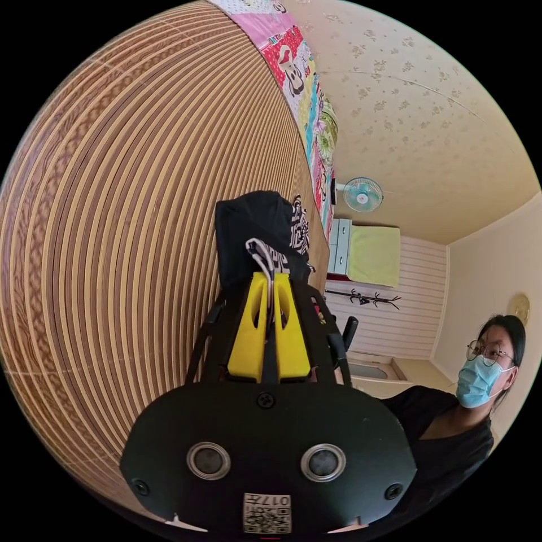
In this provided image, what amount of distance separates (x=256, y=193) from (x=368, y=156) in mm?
1596

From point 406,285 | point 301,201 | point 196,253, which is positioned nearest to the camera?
point 196,253

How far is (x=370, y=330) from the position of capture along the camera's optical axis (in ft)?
8.58

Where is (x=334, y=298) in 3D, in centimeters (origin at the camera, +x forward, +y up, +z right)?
(286.1, -39.0, 114.8)

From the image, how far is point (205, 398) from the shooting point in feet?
0.15

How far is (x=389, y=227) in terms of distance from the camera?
2.28m

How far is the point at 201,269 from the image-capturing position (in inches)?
5.80

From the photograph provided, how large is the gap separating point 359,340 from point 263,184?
10.737 feet

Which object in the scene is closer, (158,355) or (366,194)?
(158,355)

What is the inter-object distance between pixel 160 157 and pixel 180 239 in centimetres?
7.1

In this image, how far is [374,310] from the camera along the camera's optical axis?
2590 millimetres

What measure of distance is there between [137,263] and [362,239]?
2950mm

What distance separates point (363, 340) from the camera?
2652mm

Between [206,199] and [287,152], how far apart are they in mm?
261

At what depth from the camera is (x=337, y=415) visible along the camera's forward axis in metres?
0.04

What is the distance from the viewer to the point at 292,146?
11.70 inches

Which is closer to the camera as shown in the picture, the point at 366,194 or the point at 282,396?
the point at 282,396

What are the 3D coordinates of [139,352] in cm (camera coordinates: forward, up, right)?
(9.0, -5.8, -10.5)

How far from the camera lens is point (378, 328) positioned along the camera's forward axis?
2551 mm

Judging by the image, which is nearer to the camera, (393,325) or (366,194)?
(366,194)

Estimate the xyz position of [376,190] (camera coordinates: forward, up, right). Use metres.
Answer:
(1.185, 0.823, 0.968)

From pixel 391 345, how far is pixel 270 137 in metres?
3.56

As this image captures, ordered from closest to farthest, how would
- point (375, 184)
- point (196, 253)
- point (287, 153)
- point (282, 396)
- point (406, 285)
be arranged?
point (282, 396)
point (196, 253)
point (287, 153)
point (375, 184)
point (406, 285)
